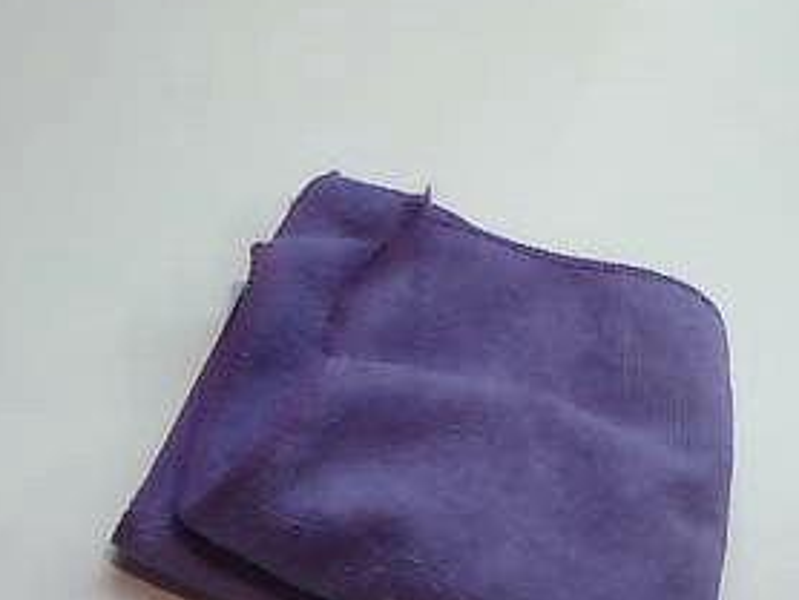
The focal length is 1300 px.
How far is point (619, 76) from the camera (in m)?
0.540
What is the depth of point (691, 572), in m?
0.343
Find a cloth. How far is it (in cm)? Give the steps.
Location: (444, 417)
Opposite edges: (215, 355), (722, 550)
Size in pixels = sqrt((722 - 215)^2 + (550 - 355)^2) = 543 px
Actual size: about 14.8 cm
Depth = focal length * actual size / size in pixels = 1300 * 14.8 / 543 = 35.4 cm
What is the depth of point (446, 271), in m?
0.400
